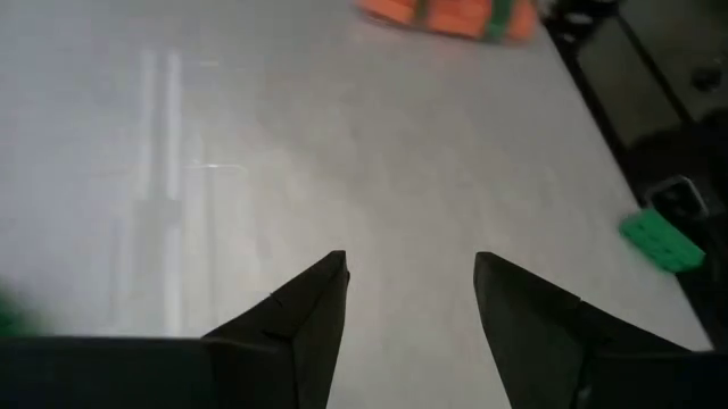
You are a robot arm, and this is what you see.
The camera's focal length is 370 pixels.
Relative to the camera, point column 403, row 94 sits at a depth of 39.3 centimetres.
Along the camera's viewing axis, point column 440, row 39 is 44.5 centimetres out.
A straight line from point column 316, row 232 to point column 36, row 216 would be 20.4 centimetres long.
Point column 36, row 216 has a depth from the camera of 26.7 centimetres.
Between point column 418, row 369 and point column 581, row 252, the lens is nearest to point column 418, row 369.
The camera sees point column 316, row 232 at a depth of 30.8 centimetres.
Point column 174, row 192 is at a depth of 29.6 centimetres.
